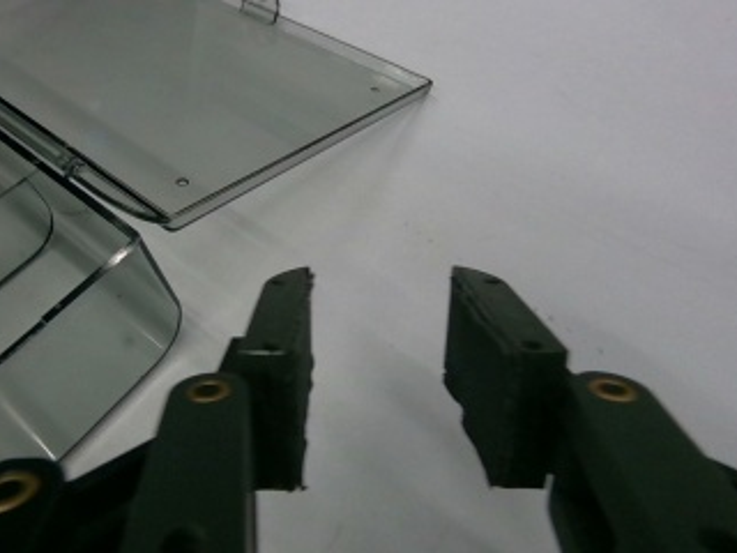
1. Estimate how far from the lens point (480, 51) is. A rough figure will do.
0.21 meters
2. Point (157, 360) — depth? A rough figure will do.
0.14 meters
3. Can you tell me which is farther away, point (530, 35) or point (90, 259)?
point (530, 35)
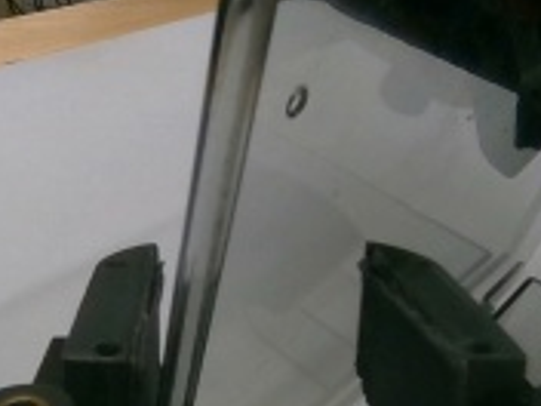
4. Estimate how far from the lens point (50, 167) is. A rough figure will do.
0.31 meters
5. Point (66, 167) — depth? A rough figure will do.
0.31 meters
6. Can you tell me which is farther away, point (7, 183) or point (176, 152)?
point (176, 152)
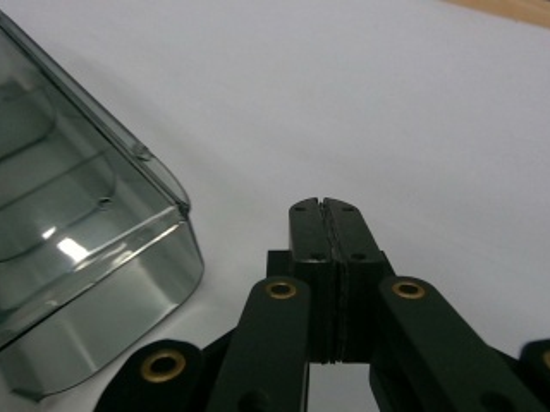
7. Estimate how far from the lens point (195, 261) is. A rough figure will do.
0.15 meters
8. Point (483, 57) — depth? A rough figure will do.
0.22 meters
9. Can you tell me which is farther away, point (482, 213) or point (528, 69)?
point (528, 69)
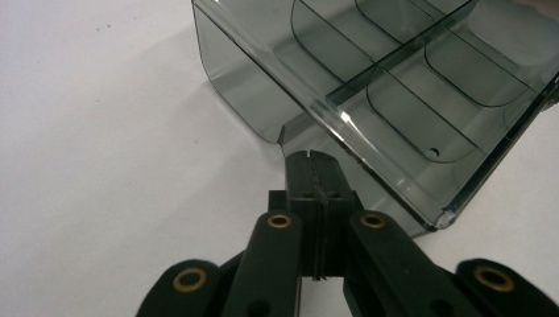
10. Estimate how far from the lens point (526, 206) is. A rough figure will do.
0.14 meters
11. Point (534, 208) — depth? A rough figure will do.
0.14 meters
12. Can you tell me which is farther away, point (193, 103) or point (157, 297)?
point (193, 103)
